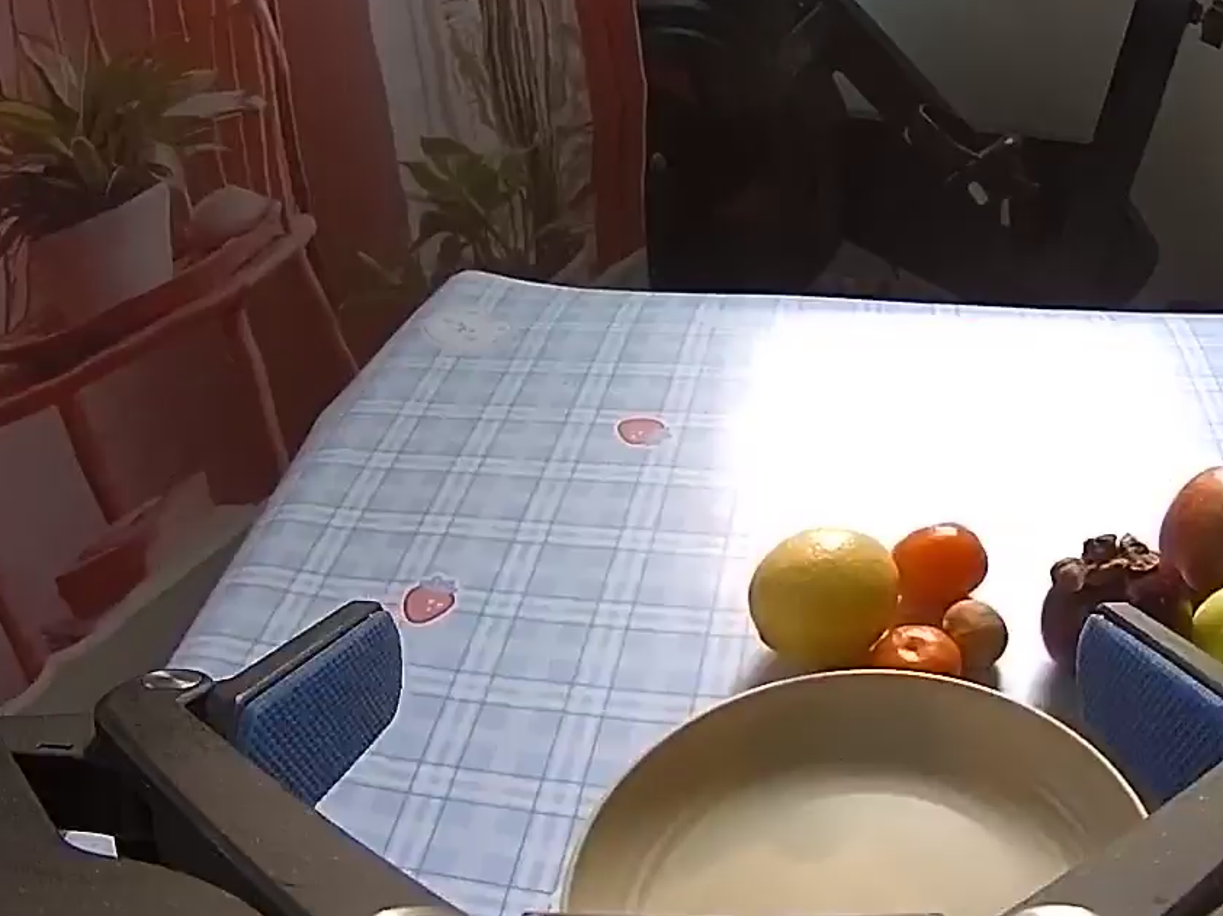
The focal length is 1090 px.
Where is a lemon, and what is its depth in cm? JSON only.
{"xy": [825, 590], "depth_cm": 41.0}
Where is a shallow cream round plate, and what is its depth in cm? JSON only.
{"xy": [833, 793], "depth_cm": 37.2}
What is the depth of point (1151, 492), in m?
0.509
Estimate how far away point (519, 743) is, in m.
0.401
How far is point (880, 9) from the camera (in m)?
1.481
